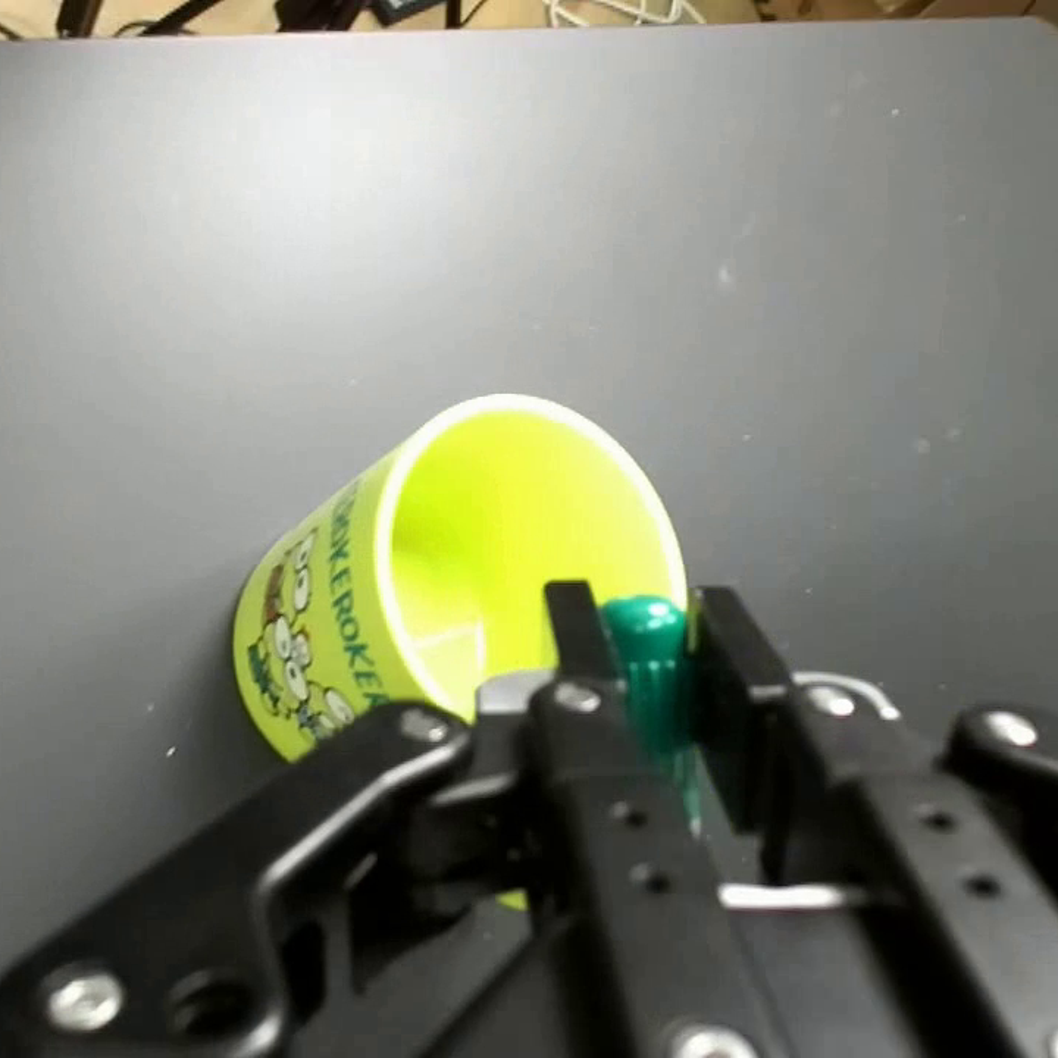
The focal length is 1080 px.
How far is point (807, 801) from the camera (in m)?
0.11
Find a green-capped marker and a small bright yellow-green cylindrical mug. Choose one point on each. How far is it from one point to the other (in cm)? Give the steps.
Green-capped marker: pixel (647, 626), depth ≈ 16.0 cm
Small bright yellow-green cylindrical mug: pixel (457, 563), depth ≈ 32.9 cm
Offset across the image ≈ 2.8 cm
Depth offset = 32.9 − 16.0 = 16.9 cm
Total distance = √(offset across the image² + depth offset²) = √(2.8² + 16.9²) = 17.1 cm
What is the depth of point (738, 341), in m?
0.46
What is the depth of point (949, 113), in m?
0.61
